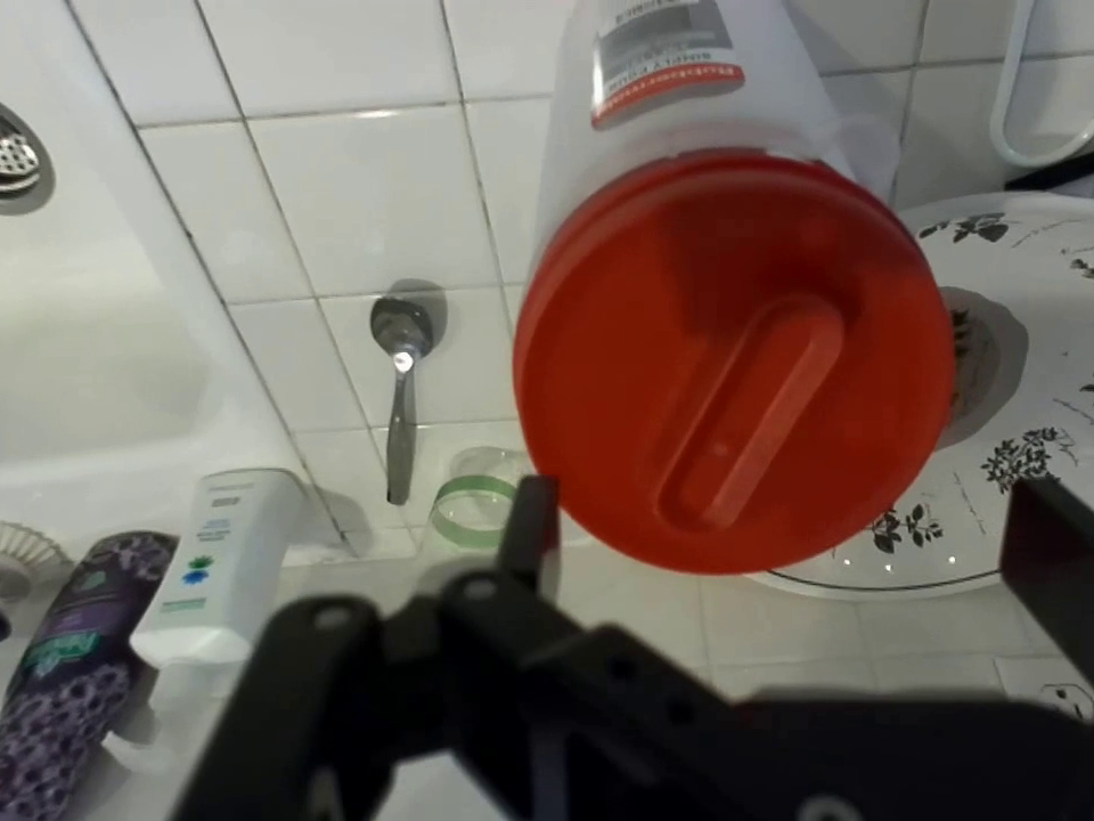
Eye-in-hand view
Which has the larger distance to the camera, the white bottle or the lid @ x=734, y=360? Tell me briefly.
Answer: The white bottle is deeper.
is the lid @ x=734, y=360 over 51 mm wide
Answer: yes
